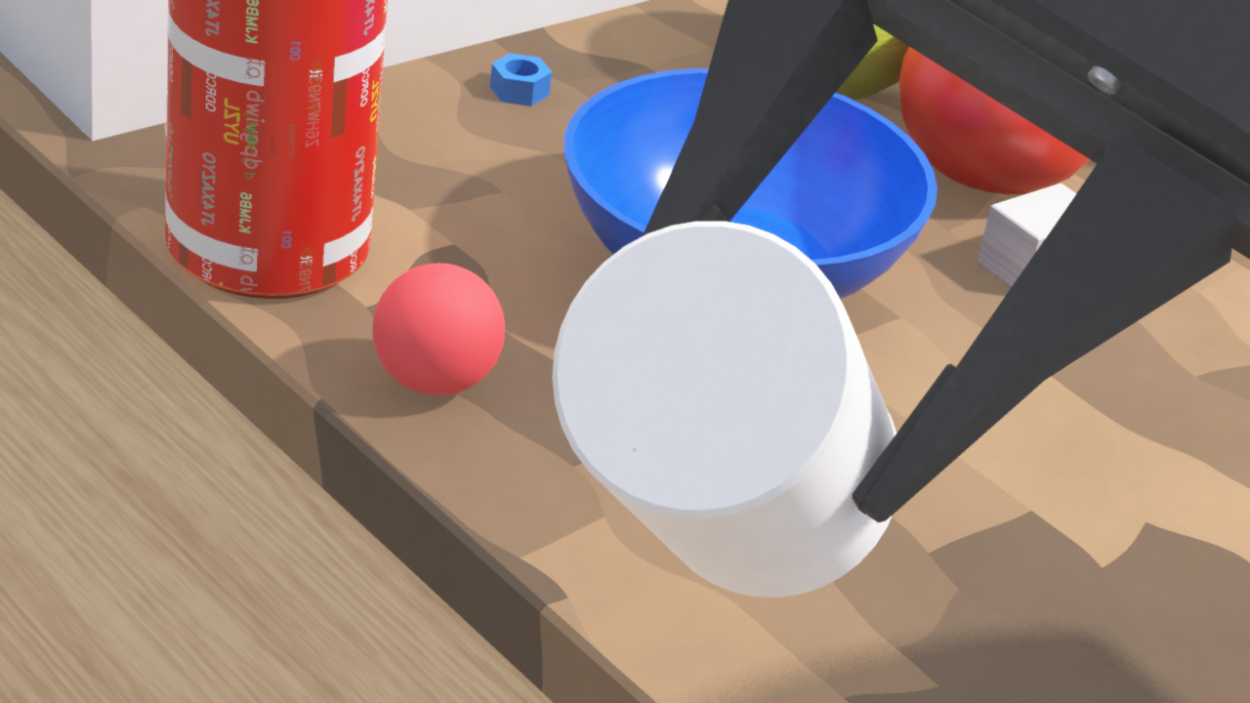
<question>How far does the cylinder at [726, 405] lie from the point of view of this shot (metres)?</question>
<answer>Roughly 0.327 m.</answer>
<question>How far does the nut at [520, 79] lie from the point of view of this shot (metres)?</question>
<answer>Roughly 0.881 m.</answer>
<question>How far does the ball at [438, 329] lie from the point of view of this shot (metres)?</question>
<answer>Roughly 0.709 m.</answer>
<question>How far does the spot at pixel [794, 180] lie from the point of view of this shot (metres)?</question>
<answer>Roughly 0.839 m.</answer>
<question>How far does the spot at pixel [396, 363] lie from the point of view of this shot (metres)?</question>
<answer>Roughly 0.716 m.</answer>
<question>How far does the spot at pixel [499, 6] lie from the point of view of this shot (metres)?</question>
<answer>Roughly 0.917 m.</answer>
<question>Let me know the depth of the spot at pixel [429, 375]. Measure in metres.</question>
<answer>Somewhere near 0.715 m.</answer>
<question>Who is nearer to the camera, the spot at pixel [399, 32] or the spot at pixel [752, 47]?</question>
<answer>Looks like the spot at pixel [752, 47].</answer>
